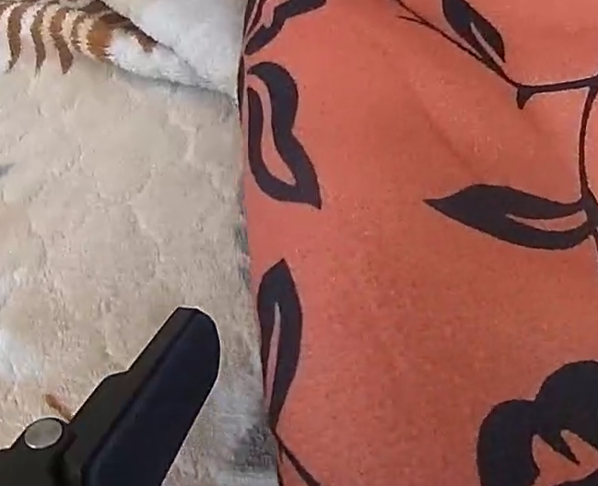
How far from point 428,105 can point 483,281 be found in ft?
0.115

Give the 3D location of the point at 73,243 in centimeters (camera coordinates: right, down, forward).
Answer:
(-7.4, 0.3, 17.3)

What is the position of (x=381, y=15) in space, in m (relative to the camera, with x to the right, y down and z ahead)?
(0.016, -0.047, 0.110)

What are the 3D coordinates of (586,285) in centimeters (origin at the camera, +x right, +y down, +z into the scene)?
(4.8, 0.8, 8.7)

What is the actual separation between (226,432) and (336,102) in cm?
8.4

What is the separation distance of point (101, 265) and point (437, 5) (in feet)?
0.398

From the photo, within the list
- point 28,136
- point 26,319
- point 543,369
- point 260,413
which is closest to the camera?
point 543,369

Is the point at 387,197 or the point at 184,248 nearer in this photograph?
the point at 387,197

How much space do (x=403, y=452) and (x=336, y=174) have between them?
0.046 metres

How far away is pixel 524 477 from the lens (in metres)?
0.074

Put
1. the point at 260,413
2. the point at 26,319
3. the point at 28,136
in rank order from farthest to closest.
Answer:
the point at 28,136 > the point at 26,319 > the point at 260,413

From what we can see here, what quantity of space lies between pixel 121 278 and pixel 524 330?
11.9cm

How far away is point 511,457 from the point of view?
7.5 cm

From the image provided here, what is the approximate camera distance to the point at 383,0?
11.5 cm

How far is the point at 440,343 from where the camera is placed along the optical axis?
8.1 centimetres

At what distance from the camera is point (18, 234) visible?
181mm

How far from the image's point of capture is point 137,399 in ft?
0.296

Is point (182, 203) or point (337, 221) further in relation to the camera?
point (182, 203)

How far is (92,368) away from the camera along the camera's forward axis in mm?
150

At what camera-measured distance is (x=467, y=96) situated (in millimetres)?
102

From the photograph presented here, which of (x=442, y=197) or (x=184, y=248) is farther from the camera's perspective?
(x=184, y=248)

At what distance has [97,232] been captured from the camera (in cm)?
17.4

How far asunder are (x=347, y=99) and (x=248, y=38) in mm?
36
